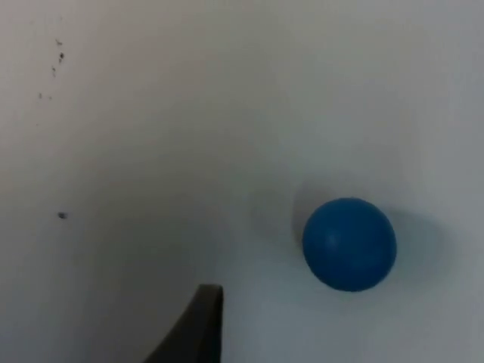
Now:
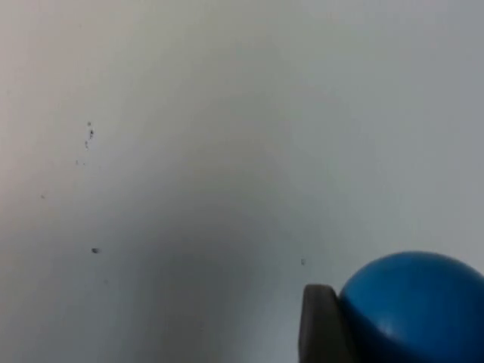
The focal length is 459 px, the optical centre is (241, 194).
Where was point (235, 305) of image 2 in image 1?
[243, 297]
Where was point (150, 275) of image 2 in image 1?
[134, 258]
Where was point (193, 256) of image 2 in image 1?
[191, 235]
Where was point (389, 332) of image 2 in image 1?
moved
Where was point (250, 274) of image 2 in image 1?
[264, 260]
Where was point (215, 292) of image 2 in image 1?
[219, 280]
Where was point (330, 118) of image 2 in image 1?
[384, 56]
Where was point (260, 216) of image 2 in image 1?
[281, 186]
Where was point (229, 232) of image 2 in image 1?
[239, 205]
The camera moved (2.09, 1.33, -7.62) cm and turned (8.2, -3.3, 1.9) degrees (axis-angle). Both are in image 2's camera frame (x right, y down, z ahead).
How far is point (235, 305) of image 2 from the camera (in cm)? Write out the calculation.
In image 1: (243, 297)
Lens distortion: small
Without the rotation = (243, 297) rotated by (-8.2, 3.3, -1.9) degrees = (275, 369)
Shift in y = 369 - 305 = 64 px
Pixels from centre = 369 - 194 = 175 px
Depth = (focal length × move down - pixels from centre × move ahead) / shift = (459 × 1.33 - 175 × (-7.62)) / 64 = (610.47 - (-1333.5)) / 64 = 1943.97 / 64 = 30.4 cm
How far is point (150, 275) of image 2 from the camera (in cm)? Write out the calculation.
In image 1: (134, 258)
Lens distortion: small
Without the rotation = (134, 258) rotated by (-8.2, 3.3, -1.9) degrees = (162, 329)
Shift in y = 329 - 275 = 54 px
Pixels from centre = 329 - 194 = 135 px
Depth = (focal length × move down - pixels from centre × move ahead) / shift = (459 × 1.33 - 135 × (-7.62)) / 54 = (610.47 - (-1028.7)) / 54 = 1639.17 / 54 = 30.4 cm
